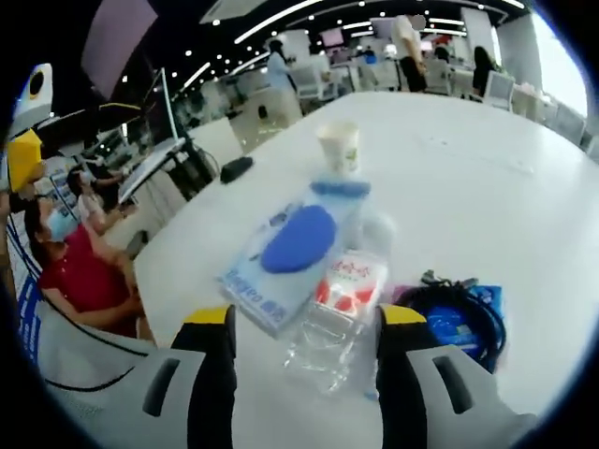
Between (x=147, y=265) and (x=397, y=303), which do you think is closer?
(x=397, y=303)

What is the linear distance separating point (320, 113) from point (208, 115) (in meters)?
4.609

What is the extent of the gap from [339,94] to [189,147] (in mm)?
2794

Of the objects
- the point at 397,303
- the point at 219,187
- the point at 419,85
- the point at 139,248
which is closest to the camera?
the point at 397,303

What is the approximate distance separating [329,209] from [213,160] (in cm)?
174.0

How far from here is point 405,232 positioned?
0.214m

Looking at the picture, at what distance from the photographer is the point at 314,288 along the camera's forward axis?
19.6 cm

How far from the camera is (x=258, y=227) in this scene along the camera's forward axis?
0.297m

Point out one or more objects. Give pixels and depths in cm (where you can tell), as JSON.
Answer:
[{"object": "clear crinkled plastic bottle", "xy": [339, 303]}, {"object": "blue packet", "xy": [458, 318], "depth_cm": 11.3}]

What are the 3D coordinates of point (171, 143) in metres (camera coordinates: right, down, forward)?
(-0.391, -0.230, 0.462)

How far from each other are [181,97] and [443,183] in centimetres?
532.0

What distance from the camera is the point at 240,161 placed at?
47.4cm

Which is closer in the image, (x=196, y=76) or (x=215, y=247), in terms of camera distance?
(x=215, y=247)

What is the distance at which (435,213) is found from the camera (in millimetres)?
216

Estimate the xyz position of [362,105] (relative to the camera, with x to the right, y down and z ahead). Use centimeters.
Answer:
(22.6, -44.4, 64.6)

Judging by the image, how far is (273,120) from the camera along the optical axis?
3.835 metres

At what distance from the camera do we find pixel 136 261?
35.4 cm

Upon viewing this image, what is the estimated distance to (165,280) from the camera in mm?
277
